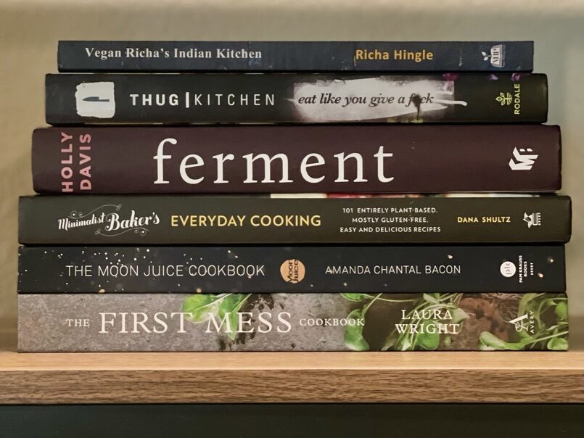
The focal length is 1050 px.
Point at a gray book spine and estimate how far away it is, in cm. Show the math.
Position in the image: (292, 323)
Edge pixels: (22, 323), (566, 323)
Size in the image = 566 - 22 = 544 px
Physical size ~ 26.2 cm
Distance from the camera = focal length * physical size / size in the image = 1050 * 26.2 / 544 = 50.6 cm
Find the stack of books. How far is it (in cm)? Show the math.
Position in the image: (292, 202)
Edge pixels: (22, 202), (566, 198)
Size in the image = sqrt((566 - 22)**2 + (202 - 198)**2) = 544 px
Physical size ~ 26.4 cm
Distance from the camera = focal length * physical size / size in the image = 1050 * 26.4 / 544 = 51.0 cm
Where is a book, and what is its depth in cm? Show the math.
Position in the image: (289, 221)
Edge pixels: (19, 221), (567, 221)
Size in the image = 567 - 19 = 548 px
Physical size ~ 26.6 cm
Distance from the camera = focal length * physical size / size in the image = 1050 * 26.6 / 548 = 51.0 cm
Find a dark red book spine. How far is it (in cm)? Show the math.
Position in the image: (297, 157)
Edge pixels: (33, 161), (558, 157)
Size in the image = sqrt((558 - 33)**2 + (161 - 157)**2) = 525 px
Physical size ~ 25.6 cm
Distance from the camera = focal length * physical size / size in the image = 1050 * 25.6 / 525 = 51.2 cm
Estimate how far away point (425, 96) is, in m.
0.52
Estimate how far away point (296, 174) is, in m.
0.51
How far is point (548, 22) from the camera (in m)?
0.65
